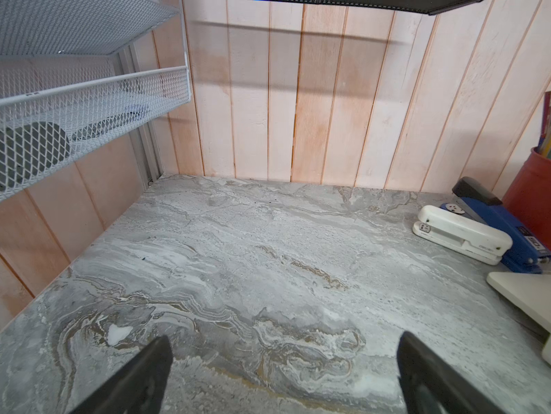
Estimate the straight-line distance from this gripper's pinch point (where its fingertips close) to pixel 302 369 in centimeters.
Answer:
12.3

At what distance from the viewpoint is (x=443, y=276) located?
27.3cm

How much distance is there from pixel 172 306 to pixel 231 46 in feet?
1.169

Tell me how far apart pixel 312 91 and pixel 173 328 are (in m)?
0.374

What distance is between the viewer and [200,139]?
1.433ft

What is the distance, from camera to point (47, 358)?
19.4 centimetres

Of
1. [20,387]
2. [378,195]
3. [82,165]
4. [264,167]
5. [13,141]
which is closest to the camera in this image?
[13,141]

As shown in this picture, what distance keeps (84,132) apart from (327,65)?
33.9cm

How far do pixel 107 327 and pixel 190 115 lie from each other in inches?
12.78

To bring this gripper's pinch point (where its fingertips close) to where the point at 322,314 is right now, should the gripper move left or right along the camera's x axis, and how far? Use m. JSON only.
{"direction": "right", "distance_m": 0.044}

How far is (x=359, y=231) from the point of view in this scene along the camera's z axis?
33.6 cm

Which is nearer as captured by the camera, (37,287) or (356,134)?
(37,287)

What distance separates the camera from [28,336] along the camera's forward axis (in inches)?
8.19

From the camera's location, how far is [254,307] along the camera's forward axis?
23.5 cm

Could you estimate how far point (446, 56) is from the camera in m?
0.365

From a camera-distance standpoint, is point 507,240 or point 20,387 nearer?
point 20,387

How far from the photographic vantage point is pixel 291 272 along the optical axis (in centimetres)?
27.3

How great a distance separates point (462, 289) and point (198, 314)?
0.293 metres

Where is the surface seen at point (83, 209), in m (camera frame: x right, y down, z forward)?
(-0.281, 0.003, 0.349)

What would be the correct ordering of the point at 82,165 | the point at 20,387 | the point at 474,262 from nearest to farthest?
the point at 20,387 < the point at 474,262 < the point at 82,165

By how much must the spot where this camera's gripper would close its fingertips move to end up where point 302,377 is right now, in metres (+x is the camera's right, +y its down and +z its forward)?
(0.019, 0.078, 0.091)

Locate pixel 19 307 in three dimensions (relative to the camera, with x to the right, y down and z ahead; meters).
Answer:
(-0.289, 0.106, 0.268)

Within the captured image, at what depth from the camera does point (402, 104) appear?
1.313 ft

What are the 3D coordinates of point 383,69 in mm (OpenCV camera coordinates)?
(177, -210, 376)

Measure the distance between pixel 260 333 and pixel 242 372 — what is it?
0.033 m

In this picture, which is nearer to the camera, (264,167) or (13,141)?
(13,141)

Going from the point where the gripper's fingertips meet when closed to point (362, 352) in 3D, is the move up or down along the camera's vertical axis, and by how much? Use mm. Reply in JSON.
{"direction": "down", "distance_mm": 69}
